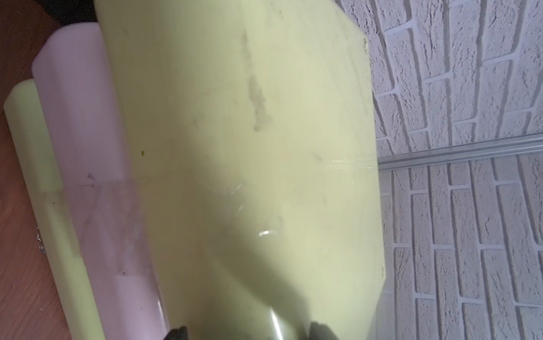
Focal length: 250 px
Can you tell how far point 462,218 is from the camera? Round it.

The camera depth at point 462,218 is 26 inches.

Estimate the distance between the camera and point 410,292. Round it.

Relative to the camera, point 410,292 sits at a depth of 26 inches.

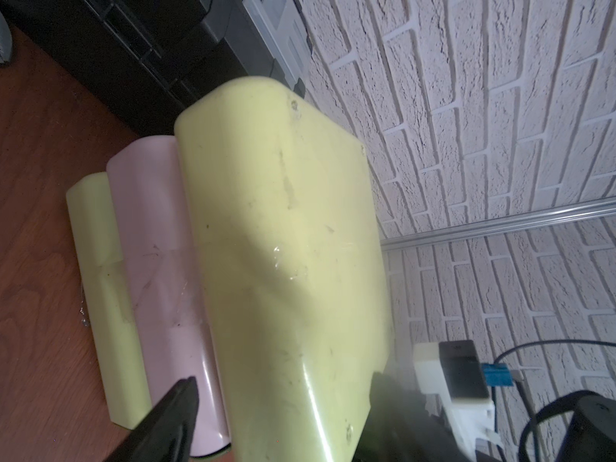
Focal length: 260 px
Can you tell how far point 275,444 is from the camera? Round it.

The camera depth at point 275,444 is 5 inches.

Estimate the distance between the camera and point 324,281. Round it.

Relative to the camera, point 324,281 sits at a depth of 6 inches.

